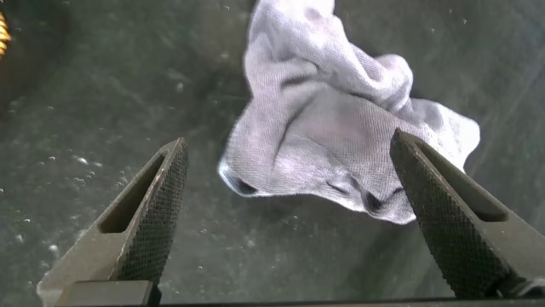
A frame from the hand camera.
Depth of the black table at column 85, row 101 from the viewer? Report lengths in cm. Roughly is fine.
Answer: 17
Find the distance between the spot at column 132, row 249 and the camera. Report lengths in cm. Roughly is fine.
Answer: 7
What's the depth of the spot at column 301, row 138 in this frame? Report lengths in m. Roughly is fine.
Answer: 0.15
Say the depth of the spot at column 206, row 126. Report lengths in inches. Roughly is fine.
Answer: 7
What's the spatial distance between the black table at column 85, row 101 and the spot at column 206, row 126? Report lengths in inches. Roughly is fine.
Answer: 3
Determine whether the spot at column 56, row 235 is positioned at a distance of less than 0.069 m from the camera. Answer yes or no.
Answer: No
